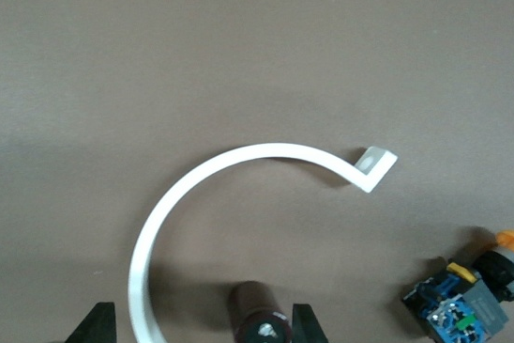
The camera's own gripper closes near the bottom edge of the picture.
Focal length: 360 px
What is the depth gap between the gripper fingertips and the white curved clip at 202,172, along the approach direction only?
Around 2.9 centimeters
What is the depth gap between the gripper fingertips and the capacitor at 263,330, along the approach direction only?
Around 0.7 centimeters
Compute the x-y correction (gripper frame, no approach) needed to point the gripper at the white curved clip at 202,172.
Left: 0.2 centimeters, then up: 7.0 centimeters
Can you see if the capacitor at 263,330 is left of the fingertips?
Nope
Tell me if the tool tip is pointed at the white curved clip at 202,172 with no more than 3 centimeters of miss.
Nope
